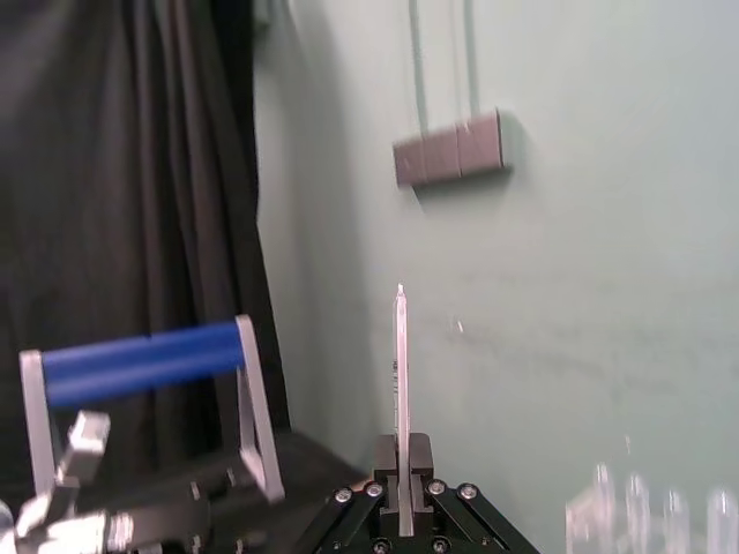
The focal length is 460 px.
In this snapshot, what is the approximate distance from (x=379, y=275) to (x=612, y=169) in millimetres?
573

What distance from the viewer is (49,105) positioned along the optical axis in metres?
1.115

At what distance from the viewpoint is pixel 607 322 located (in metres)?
0.659

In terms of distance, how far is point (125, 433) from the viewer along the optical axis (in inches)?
45.03

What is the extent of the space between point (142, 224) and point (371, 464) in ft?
2.871

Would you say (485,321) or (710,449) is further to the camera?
(485,321)

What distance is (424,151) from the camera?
85.0 cm

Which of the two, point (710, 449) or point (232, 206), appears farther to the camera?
point (232, 206)

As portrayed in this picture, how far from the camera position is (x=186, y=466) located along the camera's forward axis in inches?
32.10

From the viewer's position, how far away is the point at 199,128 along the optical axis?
996 millimetres

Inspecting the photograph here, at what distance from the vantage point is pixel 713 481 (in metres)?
0.578

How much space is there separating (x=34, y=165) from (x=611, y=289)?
4.283 feet

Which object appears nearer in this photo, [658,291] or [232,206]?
[658,291]

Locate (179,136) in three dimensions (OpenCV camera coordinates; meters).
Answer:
(-0.447, -0.340, 1.039)

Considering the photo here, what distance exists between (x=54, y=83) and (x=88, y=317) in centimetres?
59.0

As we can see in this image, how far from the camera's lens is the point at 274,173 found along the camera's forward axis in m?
1.442

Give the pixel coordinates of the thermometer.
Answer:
(401, 381)

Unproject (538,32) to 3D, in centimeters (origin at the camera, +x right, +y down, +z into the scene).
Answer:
(24.9, -38.2, 68.3)
